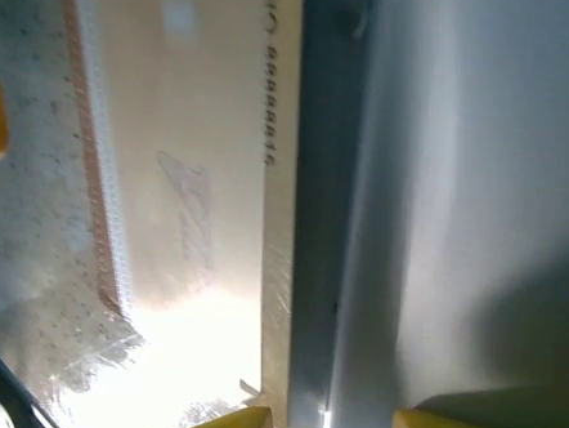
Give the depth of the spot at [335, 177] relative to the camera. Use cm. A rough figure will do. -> 8 centimeters
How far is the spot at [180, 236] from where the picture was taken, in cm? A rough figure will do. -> 10 centimeters
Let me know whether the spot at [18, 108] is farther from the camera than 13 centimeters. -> Yes
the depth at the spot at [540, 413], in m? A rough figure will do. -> 0.07 meters
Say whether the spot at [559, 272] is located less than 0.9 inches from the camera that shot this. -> No
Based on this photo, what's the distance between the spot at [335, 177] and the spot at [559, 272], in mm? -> 35 millimeters
